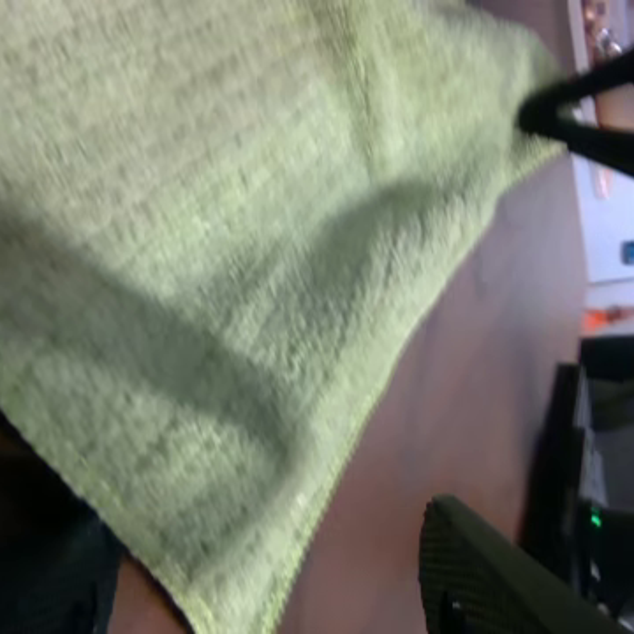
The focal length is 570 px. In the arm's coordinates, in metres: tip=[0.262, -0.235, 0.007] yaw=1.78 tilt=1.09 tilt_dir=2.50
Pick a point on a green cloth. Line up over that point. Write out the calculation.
Green cloth: pixel (161, 191)
Where the gripper would land: (165, 507)
Gap right in the image ≈ -0.005 m
Gap up in the image ≈ 0.060 m
Image right, in the arm's axes = (cos(yaw), sin(yaw)) = (cos(1.78), sin(1.78)) = (-0.208, 0.978)
Image up, in the arm's axes = (-sin(yaw), cos(yaw)) = (-0.978, -0.208)
Move = gap right · image right + gap up · image up = -0.005 · (-0.208, 0.978) + 0.060 · (-0.978, -0.208) = (-0.058, -0.017) m
Goal = tip + move = (0.262, -0.235) + (-0.058, -0.017) = (0.204, -0.252) m
Length of the move = √((-0.058)² + (-0.017)²) = 0.060 m
Lined up to begin with (within 0.02 m)? 0.060 ≥ 0.02, so no
